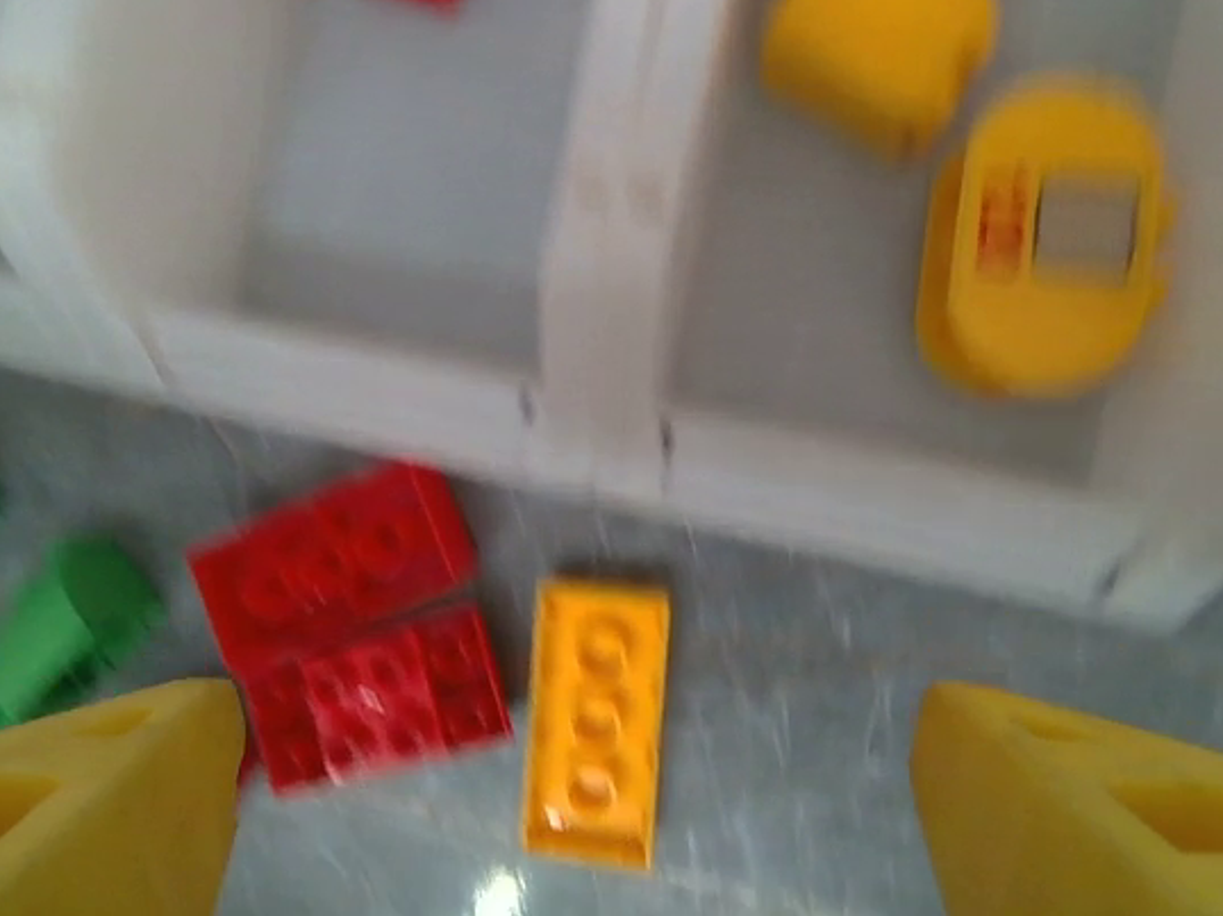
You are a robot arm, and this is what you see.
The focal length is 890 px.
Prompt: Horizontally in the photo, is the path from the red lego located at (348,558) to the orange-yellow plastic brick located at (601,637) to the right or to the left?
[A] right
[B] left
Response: [A]

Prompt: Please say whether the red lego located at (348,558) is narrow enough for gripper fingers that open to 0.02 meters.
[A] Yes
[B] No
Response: [B]

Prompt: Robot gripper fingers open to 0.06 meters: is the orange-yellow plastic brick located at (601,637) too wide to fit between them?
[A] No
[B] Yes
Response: [A]

